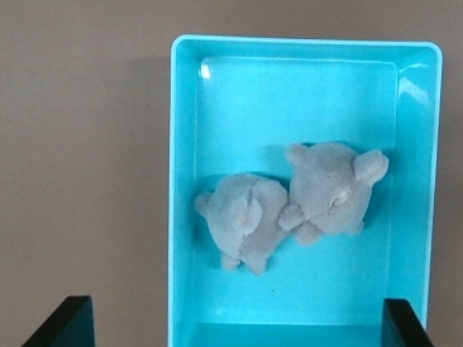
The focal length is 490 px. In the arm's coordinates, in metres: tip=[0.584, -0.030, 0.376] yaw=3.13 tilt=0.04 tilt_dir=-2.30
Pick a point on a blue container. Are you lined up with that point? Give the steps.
Blue container: pixel (291, 104)
Spot straight below the gripper: (249, 186)
Gap right in the picture ≈ 0.048 m
Gap up in the picture ≈ 0.081 m
Picture right, in the arm's axes = (cos(yaw), sin(yaw)) = (cos(3.13), sin(3.13)) = (-1.000, 0.012)
Picture up, in the arm's axes = (-sin(yaw), cos(yaw)) = (-0.012, -1.000)
Move = gap right × picture right + gap up × picture up = 0.048 × (-1.000, 0.012) + 0.081 × (-0.012, -1.000) = (-0.049, -0.080) m
Target = tip + move = (0.584, -0.030) + (-0.049, -0.080) = (0.535, -0.110) m
Length of the move = √((-0.049)² + (-0.080)²) = 0.094 m
Lined up (within 0.02 m)? 0.094 ≥ 0.02, so no
